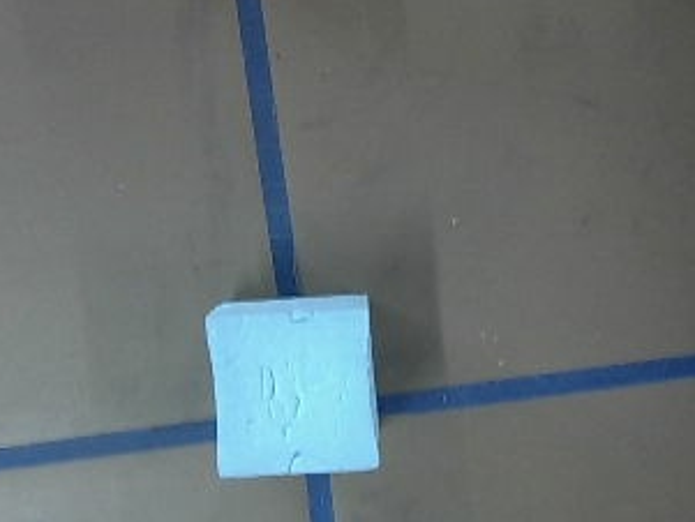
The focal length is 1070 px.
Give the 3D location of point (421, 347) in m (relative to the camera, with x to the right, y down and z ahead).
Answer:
(0.031, 0.036, 0.443)

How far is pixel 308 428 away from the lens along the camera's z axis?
38.4 centimetres

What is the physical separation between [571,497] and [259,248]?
16.8 centimetres

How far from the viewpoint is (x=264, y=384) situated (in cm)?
38.4

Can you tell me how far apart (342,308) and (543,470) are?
5.02 inches

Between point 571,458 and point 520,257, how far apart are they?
0.288 ft

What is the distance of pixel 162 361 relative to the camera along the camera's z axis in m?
0.442

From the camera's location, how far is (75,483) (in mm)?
446

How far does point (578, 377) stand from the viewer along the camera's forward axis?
444mm

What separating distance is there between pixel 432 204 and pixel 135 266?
0.124m

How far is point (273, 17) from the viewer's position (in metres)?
0.432

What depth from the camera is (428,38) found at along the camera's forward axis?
433 mm

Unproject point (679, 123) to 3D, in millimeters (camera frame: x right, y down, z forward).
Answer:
(135, -56, 436)

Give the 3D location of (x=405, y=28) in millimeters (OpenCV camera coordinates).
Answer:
(23, -92, 432)

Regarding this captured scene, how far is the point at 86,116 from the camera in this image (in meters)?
0.434

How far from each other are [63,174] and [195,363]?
0.093 metres

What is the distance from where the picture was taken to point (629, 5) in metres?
0.432
